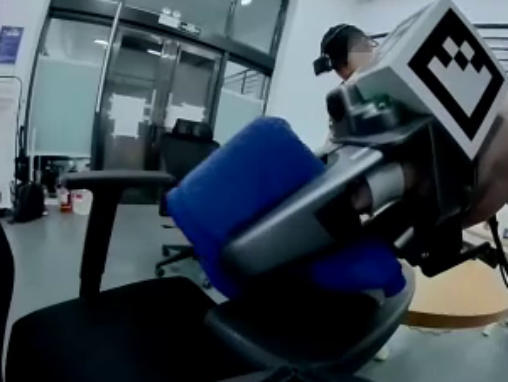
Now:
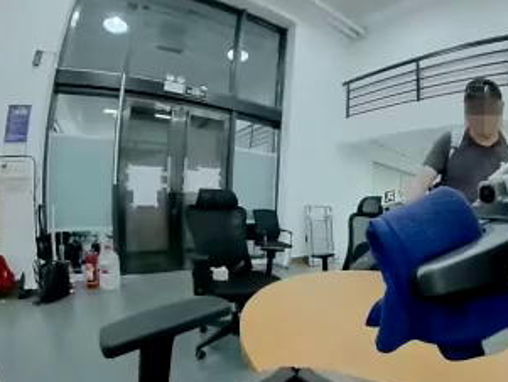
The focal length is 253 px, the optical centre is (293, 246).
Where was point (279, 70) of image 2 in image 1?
[279, 18]
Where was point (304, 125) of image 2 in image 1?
[296, 76]
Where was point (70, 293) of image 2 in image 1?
[43, 215]
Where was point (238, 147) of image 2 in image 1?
[226, 89]
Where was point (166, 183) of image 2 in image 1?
[148, 115]
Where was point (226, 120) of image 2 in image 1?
[217, 61]
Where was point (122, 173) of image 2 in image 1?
[105, 101]
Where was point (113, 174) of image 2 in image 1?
[97, 102]
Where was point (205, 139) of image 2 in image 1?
[195, 79]
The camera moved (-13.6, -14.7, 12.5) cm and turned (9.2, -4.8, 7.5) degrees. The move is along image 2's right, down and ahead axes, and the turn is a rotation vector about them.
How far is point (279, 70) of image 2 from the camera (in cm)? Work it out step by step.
Match in image 1: (279, 18)
Lens distortion: too large to triangulate
Depth ≈ 401.8 cm
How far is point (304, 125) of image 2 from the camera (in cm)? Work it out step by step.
Match in image 1: (296, 76)
Lens distortion: too large to triangulate
Depth ≈ 410.9 cm
